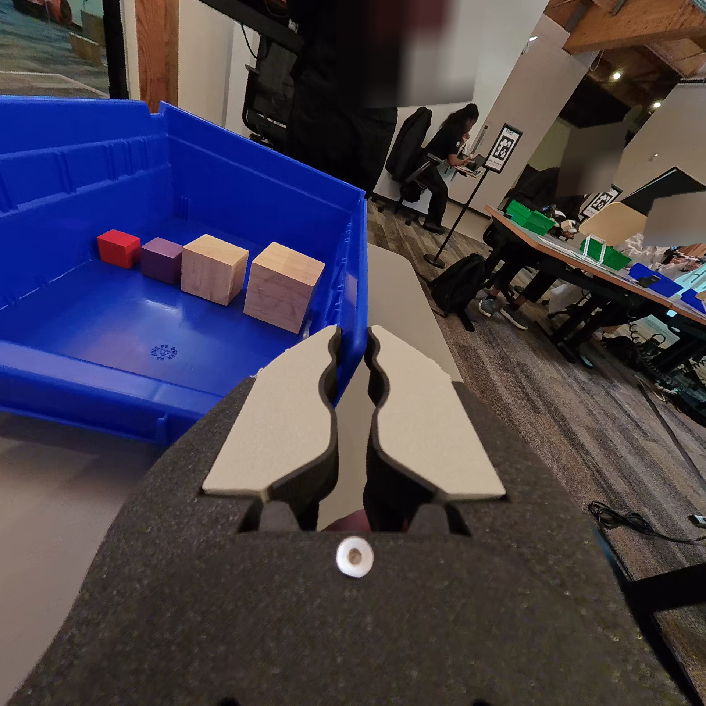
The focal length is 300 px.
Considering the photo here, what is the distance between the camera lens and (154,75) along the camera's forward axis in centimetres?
191.6

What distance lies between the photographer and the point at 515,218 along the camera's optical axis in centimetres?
204.5

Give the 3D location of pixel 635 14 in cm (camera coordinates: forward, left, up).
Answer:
(403.8, -385.8, 462.0)

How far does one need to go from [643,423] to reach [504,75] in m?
3.993

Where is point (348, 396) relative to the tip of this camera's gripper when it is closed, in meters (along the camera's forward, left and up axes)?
(0.096, 0.004, -0.046)

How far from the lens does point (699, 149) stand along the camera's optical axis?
14.317 feet

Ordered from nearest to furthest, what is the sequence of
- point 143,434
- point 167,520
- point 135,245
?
point 167,520 < point 143,434 < point 135,245

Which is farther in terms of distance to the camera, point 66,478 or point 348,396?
point 348,396

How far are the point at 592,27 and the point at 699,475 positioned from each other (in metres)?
6.668

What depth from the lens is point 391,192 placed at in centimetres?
418.8

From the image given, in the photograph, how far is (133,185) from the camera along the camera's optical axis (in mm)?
257

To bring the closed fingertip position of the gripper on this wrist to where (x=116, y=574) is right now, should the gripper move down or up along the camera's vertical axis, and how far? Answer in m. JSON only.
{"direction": "down", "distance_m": 0.048}

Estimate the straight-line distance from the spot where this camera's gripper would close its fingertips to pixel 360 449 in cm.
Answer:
10.0

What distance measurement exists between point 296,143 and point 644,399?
3.191 meters

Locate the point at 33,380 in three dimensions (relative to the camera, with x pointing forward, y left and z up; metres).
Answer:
(0.111, 0.120, -0.010)

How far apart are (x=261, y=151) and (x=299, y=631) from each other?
36.8 cm

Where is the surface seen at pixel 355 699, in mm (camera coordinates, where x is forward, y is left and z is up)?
(36, 0, -43)

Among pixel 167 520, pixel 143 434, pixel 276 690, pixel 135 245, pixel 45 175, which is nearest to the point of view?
pixel 276 690

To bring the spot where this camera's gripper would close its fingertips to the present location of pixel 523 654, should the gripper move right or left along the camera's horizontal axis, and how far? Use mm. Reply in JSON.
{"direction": "right", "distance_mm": 22}

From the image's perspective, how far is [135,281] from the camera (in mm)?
239

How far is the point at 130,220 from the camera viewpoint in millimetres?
265

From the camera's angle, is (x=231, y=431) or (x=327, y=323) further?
(x=327, y=323)

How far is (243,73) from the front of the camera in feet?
9.503

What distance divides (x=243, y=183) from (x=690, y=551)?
2.227 metres

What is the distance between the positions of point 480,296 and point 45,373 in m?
3.062

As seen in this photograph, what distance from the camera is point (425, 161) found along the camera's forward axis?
3.473 metres

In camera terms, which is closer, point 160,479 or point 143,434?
point 160,479
